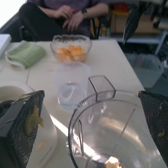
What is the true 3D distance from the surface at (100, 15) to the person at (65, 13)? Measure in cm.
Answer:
28.2 centimeters
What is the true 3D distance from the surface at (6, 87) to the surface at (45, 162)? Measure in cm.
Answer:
17.1 centimeters
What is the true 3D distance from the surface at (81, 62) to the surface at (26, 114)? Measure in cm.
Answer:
48.9 centimeters
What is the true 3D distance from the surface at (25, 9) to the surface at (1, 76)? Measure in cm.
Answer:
45.4 centimeters
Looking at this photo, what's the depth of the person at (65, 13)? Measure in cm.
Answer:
96.3 centimeters
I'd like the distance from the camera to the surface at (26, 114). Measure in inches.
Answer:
2.7 inches
